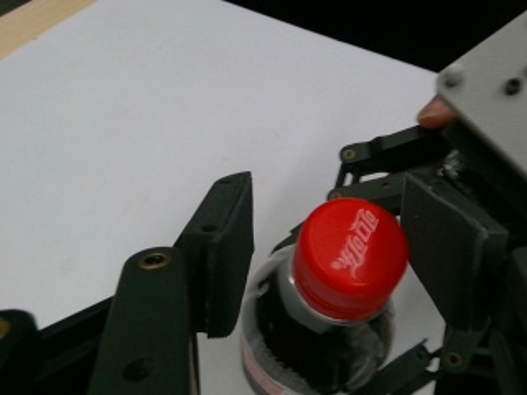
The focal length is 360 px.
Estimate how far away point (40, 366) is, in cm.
6.2
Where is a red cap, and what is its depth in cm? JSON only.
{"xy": [349, 259], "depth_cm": 10.1}
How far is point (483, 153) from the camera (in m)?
0.110
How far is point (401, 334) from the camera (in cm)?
27.1
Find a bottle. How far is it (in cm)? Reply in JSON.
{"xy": [317, 341], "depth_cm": 12.2}
